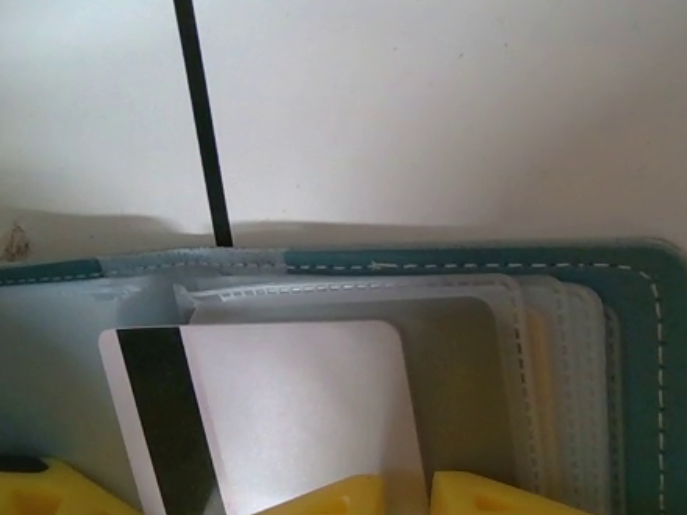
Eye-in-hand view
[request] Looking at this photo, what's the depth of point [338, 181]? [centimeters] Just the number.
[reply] 9.3
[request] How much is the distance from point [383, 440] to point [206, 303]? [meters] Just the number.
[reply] 0.036
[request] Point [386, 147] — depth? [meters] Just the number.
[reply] 0.087
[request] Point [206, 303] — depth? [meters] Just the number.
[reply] 0.101
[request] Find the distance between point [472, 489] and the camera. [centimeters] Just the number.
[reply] 7.9
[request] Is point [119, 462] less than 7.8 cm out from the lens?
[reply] no
